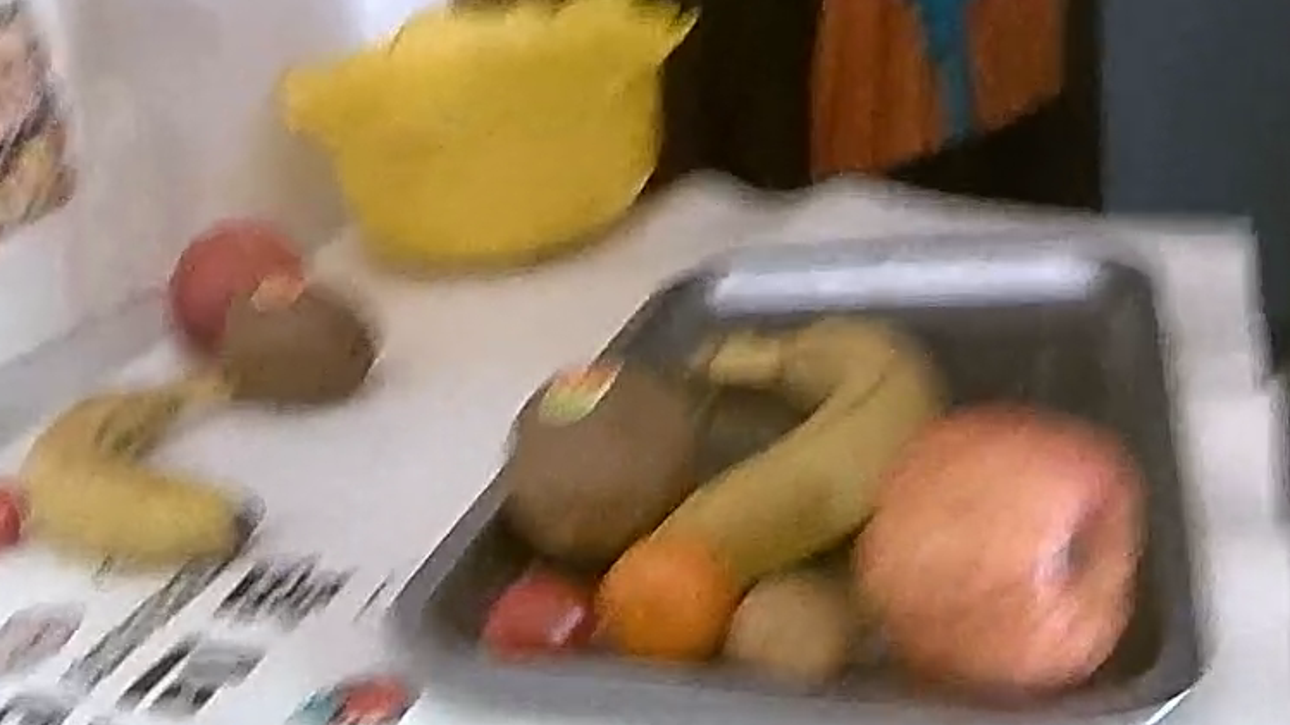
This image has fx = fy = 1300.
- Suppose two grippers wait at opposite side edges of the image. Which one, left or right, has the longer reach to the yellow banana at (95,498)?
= right
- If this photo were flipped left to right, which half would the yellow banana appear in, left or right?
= right
